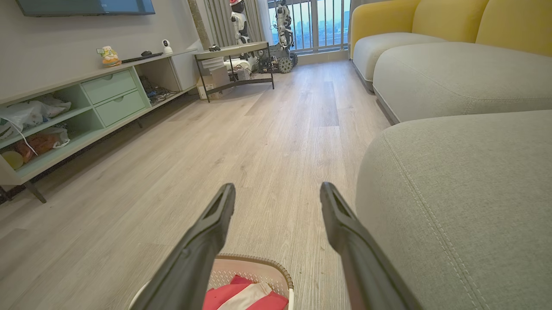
The camera's distance to point (409, 27) is greater than its distance to point (206, 269) by 2.28 m.
Point (290, 133) has a depth from the camera of 1.36 m.
Of point (117, 171) and point (139, 40), the camera is farther from point (139, 40).
Point (307, 12) has a depth from the camera of 3.52 m.
